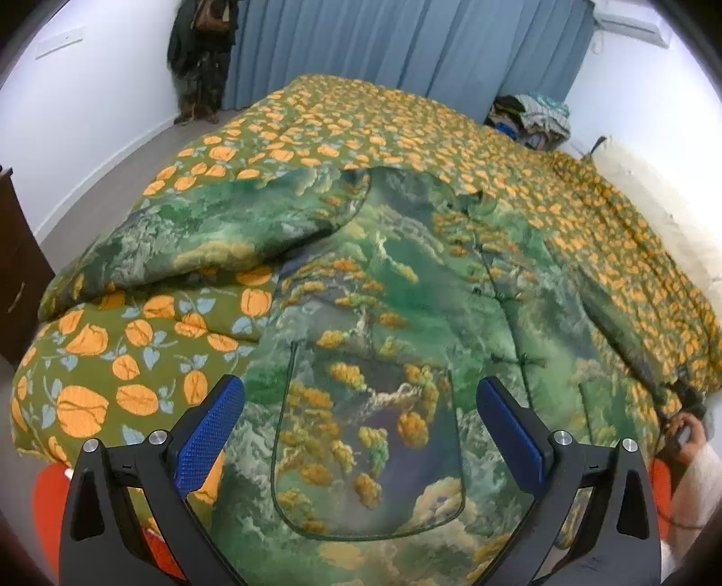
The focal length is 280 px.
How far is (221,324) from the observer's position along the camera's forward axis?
25.5 centimetres

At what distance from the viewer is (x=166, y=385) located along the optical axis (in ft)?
0.65

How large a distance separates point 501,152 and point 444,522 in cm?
136.8

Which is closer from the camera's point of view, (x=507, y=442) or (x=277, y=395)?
(x=507, y=442)

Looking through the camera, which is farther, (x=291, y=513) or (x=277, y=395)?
(x=277, y=395)

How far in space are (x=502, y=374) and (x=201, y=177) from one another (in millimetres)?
520

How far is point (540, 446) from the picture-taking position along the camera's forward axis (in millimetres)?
62

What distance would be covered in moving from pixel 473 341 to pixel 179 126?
245.0cm

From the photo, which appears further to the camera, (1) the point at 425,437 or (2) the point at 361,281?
(2) the point at 361,281

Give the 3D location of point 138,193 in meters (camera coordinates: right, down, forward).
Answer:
(-1.143, -0.556, 1.043)

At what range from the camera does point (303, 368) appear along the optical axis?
0.21 meters

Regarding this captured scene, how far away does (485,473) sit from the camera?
0.599 ft

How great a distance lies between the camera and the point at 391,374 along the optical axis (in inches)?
8.94

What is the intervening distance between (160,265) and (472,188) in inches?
26.18

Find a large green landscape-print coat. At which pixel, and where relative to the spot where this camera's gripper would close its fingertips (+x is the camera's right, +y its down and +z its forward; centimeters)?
[406,289], offset (5.5, -4.6, 17.5)

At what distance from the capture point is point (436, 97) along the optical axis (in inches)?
69.58

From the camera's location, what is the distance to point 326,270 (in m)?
0.29

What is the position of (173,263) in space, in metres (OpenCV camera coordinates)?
(-0.195, -0.039, 0.247)
